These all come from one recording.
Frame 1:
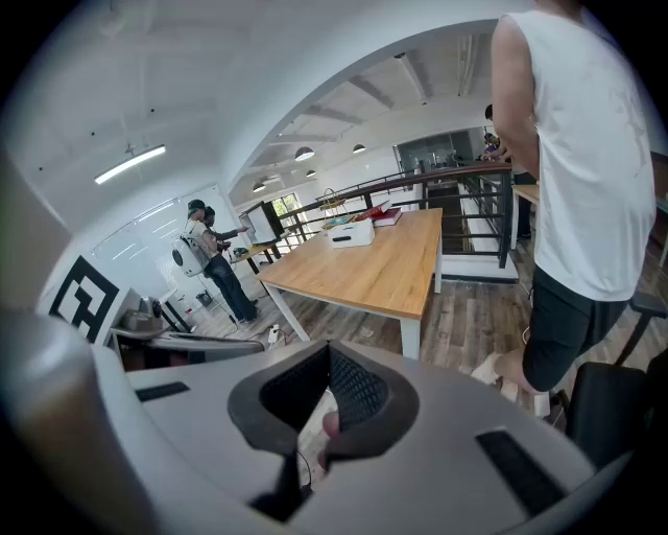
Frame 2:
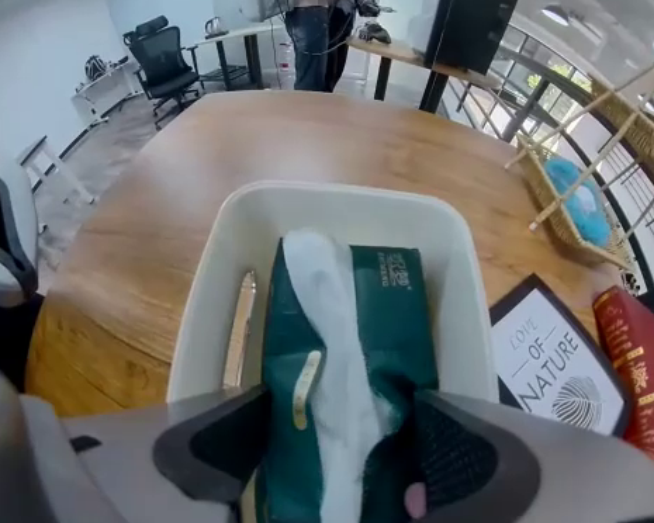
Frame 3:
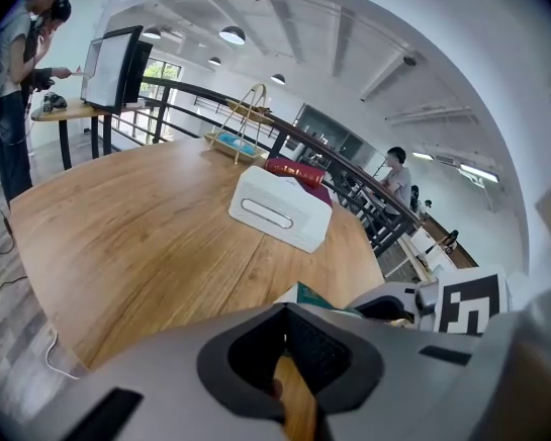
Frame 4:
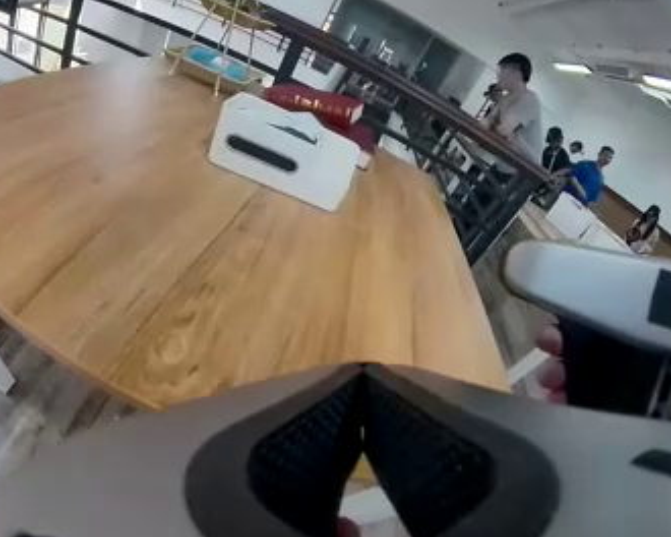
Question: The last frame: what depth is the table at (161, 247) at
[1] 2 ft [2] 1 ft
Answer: [2]

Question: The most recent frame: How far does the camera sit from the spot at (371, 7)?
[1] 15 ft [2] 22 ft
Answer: [1]

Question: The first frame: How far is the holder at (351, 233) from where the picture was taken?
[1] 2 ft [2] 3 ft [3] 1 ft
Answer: [2]

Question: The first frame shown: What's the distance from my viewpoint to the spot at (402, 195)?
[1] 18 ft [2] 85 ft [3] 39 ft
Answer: [1]

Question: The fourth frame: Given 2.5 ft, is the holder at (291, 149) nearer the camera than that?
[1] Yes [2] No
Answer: [1]

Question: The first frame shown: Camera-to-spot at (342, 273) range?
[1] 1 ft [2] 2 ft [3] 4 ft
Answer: [2]

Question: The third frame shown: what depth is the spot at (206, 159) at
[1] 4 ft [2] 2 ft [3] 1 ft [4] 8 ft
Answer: [2]

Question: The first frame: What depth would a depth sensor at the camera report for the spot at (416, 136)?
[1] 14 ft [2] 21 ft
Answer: [1]

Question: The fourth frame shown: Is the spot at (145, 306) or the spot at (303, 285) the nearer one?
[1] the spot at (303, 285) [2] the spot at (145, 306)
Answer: [2]

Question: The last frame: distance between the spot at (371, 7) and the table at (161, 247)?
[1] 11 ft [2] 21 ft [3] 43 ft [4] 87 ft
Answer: [2]

